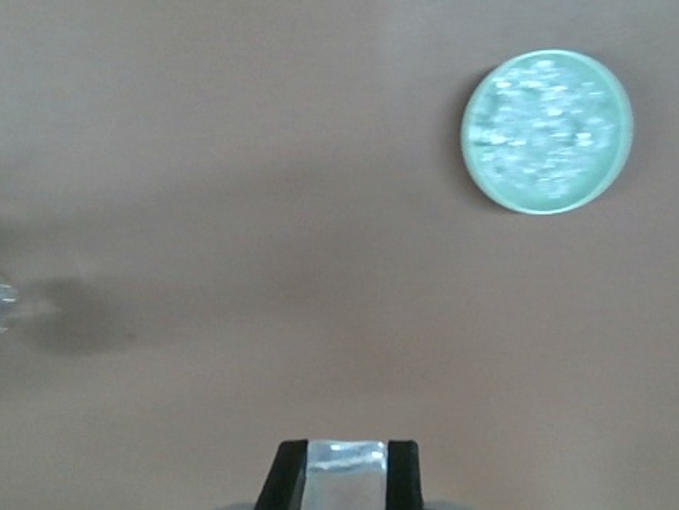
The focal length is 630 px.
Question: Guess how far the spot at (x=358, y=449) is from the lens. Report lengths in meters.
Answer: I'd say 0.158 m.

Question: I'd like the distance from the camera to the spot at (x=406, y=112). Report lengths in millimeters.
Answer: It's roughly 559 mm from the lens.

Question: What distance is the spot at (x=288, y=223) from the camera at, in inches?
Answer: It's roughly 23.6 in from the lens.

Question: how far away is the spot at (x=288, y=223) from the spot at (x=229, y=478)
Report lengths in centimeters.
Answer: Around 29.2 cm.

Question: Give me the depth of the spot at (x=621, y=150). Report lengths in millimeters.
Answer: Close to 503 mm.

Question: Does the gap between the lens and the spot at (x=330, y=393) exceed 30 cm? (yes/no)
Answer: yes

